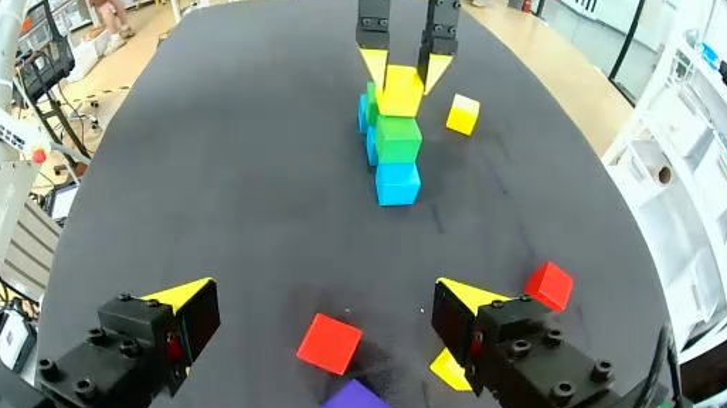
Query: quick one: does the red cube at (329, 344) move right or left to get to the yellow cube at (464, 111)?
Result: Right
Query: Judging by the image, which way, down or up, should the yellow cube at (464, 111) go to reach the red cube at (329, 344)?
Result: Down
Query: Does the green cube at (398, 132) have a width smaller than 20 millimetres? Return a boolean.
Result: False
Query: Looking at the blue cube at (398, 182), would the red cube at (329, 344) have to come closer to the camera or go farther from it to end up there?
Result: Farther
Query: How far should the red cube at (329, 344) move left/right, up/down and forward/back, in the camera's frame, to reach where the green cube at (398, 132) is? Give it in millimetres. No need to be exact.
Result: 52 millimetres right, 133 millimetres up and 70 millimetres forward
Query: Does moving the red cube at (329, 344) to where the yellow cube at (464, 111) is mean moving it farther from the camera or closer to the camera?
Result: Farther
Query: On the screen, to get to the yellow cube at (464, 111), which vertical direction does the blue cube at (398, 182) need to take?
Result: Up
